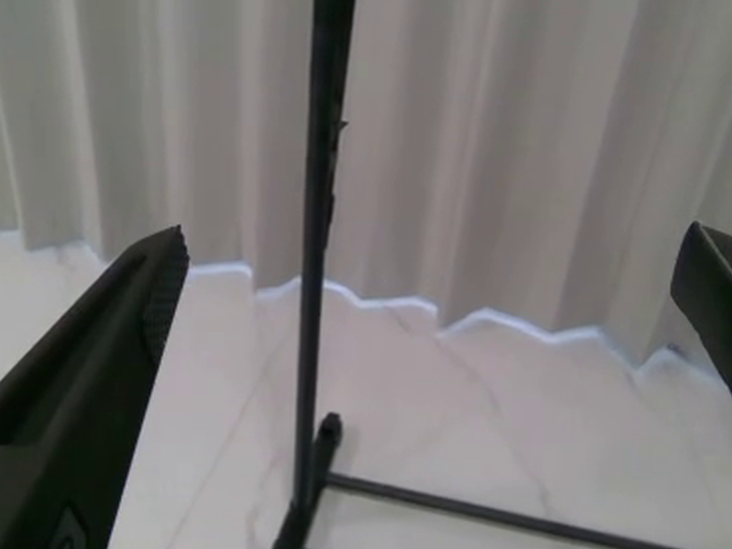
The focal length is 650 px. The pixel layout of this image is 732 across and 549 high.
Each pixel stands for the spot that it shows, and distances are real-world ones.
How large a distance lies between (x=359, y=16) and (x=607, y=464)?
899 mm

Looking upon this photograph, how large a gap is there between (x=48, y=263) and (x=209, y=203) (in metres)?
0.38

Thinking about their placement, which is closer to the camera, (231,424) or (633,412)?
(231,424)

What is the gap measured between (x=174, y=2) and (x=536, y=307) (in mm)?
943

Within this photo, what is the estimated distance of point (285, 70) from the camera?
1229 mm

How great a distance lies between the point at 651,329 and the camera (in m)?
1.29

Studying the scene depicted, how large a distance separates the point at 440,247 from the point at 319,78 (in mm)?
762

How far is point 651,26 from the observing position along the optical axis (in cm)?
107.6

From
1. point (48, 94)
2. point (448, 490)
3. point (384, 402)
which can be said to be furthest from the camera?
point (48, 94)

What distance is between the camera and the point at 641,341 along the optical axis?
1.32m

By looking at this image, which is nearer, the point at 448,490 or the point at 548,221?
the point at 448,490

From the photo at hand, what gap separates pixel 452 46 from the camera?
1.17 metres

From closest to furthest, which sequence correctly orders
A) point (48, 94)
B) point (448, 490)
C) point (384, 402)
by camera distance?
point (448, 490)
point (384, 402)
point (48, 94)

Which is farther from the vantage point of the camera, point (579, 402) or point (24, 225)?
point (24, 225)

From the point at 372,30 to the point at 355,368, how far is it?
62.9 centimetres

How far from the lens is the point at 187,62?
4.095 feet

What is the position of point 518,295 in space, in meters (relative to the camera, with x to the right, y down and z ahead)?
(0.331, 0.045, 1.394)

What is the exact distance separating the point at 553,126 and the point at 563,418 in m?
0.55

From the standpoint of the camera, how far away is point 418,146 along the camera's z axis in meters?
1.26

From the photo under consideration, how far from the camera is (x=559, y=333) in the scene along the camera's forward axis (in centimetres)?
138.8

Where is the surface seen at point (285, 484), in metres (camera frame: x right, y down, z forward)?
(-0.120, 0.316, 0.982)

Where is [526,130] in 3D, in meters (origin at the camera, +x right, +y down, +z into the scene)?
(0.308, -0.276, 1.225)

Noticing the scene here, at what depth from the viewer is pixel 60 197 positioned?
1426 mm
